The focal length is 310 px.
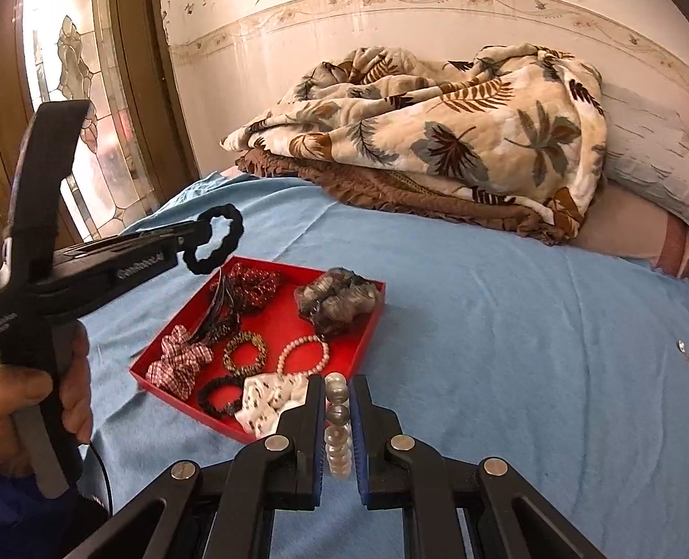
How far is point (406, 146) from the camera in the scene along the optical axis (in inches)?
19.87

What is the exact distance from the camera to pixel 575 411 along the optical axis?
0.775 ft

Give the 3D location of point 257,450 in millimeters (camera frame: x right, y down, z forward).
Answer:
(-23, 45, 69)

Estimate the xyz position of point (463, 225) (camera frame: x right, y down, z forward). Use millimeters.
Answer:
(230, -107, 548)

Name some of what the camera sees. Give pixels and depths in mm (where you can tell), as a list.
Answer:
- blue bedsheet (510, 334): 333 mm
- leaf-print blanket (436, 130): 475 mm
- white pearl bracelet (337, 431)
- grey scrunchie (337, 299): 312 mm
- black tie (226, 239)
- stained-glass door (111, 140)

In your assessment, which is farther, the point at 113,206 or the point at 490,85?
the point at 113,206

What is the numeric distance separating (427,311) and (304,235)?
26.8 centimetres

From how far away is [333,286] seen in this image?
0.36m

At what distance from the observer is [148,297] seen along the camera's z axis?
0.43m

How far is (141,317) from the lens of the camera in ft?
1.27

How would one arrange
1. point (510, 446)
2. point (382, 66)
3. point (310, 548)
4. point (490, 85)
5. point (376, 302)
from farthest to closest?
point (382, 66) → point (490, 85) → point (376, 302) → point (510, 446) → point (310, 548)

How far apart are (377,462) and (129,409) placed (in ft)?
1.10

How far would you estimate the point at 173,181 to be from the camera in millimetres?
1061

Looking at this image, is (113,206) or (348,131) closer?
(348,131)

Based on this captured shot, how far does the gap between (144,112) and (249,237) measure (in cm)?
85.1

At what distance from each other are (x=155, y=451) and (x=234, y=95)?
1.17 metres

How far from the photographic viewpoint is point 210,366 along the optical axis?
0.31m

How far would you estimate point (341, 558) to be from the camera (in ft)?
0.52
